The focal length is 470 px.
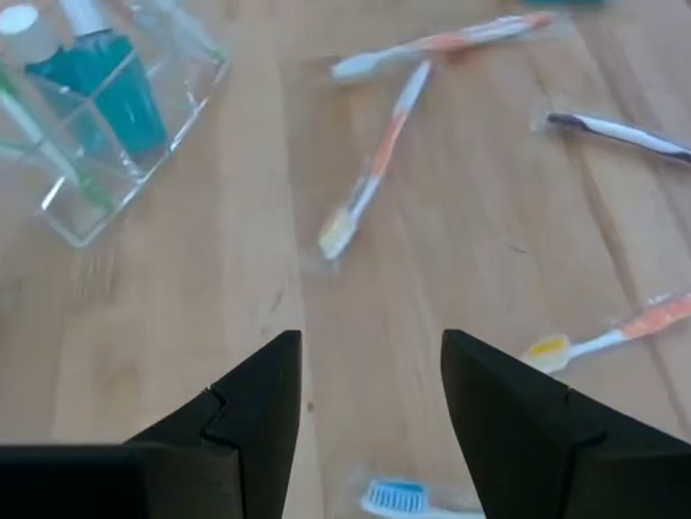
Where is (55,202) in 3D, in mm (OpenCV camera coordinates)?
(-193, -38, 300)

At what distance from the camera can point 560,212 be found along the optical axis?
0.979 ft

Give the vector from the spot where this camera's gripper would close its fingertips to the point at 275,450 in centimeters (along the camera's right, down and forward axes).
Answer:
(-1.7, 1.2, -3.2)

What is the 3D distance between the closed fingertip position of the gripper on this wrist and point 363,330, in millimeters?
156

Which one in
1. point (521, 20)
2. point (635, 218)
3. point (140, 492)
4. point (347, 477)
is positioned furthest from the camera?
point (521, 20)

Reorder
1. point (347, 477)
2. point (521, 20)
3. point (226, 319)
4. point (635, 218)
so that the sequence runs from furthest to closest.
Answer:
point (521, 20) > point (635, 218) > point (226, 319) > point (347, 477)

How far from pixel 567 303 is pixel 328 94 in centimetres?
21.3

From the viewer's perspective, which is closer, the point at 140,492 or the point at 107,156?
the point at 140,492

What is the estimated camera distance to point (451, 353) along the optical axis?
0.10 metres

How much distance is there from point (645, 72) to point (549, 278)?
19.3 cm

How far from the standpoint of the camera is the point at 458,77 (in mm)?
348

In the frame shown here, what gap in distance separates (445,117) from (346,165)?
0.08 metres

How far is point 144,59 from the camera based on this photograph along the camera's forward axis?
1.165 ft

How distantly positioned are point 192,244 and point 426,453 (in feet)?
0.59

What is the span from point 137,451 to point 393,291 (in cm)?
24.4

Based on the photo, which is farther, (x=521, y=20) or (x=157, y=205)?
(x=521, y=20)

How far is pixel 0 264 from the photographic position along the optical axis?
280mm

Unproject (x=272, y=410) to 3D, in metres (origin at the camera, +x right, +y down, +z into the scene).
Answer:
(-0.012, 0.024, 0.075)

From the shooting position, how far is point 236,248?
286 mm

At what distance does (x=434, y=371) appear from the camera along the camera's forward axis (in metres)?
0.26

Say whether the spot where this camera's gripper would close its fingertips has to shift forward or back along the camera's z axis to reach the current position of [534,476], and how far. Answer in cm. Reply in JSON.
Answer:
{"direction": "back", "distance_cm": 4.2}

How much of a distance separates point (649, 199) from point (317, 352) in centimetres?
23.2

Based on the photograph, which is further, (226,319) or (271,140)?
(271,140)

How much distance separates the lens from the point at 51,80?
250 millimetres

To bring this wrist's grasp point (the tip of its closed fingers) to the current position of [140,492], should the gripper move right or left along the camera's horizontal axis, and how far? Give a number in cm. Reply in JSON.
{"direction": "left", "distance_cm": 2.1}

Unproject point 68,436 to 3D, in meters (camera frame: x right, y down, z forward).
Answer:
(-0.146, 0.093, 0.237)

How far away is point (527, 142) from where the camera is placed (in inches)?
12.70
